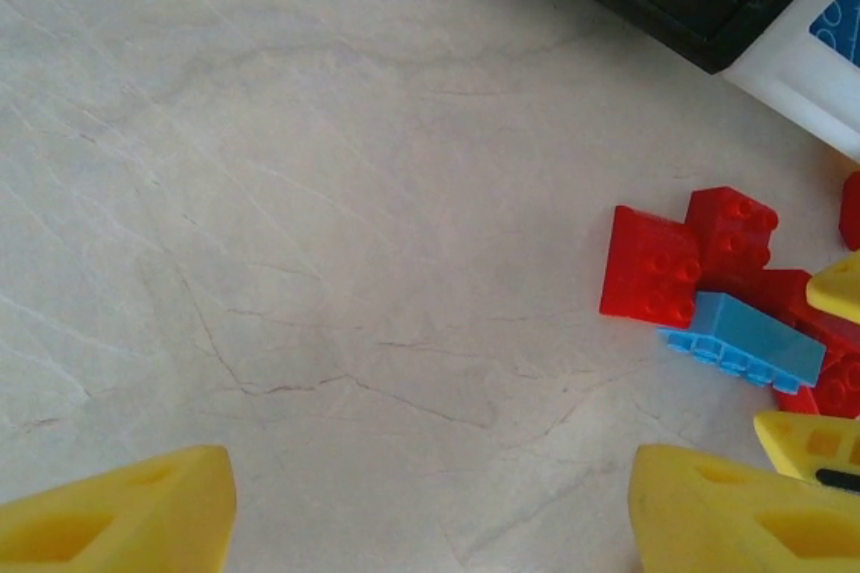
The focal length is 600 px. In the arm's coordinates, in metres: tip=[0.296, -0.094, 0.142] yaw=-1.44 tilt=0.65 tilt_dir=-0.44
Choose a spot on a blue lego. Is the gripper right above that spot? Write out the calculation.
Blue lego: at (735, 339)
Where the gripper would land: (293, 378)
Gap right in the picture ≈ 0.169 m
Gap up in the picture ≈ 0.010 m
Picture right, in the arm's axes = (cos(yaw), sin(yaw)) = (cos(-1.44), sin(-1.44)) = (0.130, -0.991)
Picture up, in the arm's axes = (-sin(yaw), cos(yaw)) = (0.991, 0.130)
Move = gap right · picture right + gap up · picture up = 0.169 · (0.130, -0.991) + 0.010 · (0.991, 0.130) = (0.032, -0.166) m
New position = tip + move = (0.296, -0.094) + (0.032, -0.166) = (0.328, -0.260) m
Length of the move = √(0.032² + (-0.166)²) = 0.169 m
Lined up (within 0.02 m)? 0.169 ≥ 0.02, so no
